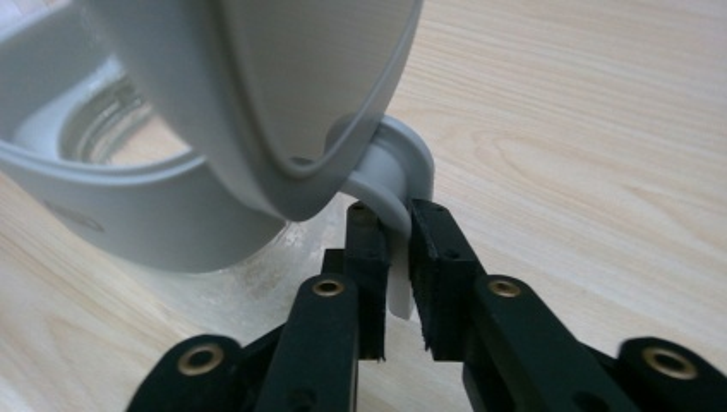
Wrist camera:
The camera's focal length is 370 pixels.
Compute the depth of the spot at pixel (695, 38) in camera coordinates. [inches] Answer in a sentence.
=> Seen from the camera, the spot at pixel (695, 38) lies at a depth of 10.9 inches.
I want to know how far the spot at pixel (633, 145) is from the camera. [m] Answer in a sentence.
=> The z-distance from the camera to the spot at pixel (633, 145) is 0.213 meters.
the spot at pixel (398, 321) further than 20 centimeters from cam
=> No.
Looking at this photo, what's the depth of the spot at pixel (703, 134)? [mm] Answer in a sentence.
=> The distance from the camera to the spot at pixel (703, 134) is 217 millimeters.
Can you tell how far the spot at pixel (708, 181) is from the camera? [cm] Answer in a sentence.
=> The spot at pixel (708, 181) is at a depth of 19.6 centimeters.
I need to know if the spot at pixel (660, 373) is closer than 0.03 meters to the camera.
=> No.
